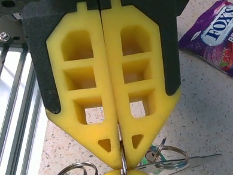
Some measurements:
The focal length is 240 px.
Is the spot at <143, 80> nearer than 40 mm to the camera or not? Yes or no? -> No
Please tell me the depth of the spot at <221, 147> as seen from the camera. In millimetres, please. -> Approx. 309 mm
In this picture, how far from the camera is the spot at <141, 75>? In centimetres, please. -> Approx. 10 cm
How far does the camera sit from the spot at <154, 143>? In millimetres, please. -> Approx. 307 mm
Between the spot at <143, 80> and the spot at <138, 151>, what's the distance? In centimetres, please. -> Approx. 3 cm
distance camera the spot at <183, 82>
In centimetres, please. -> Approx. 35 cm
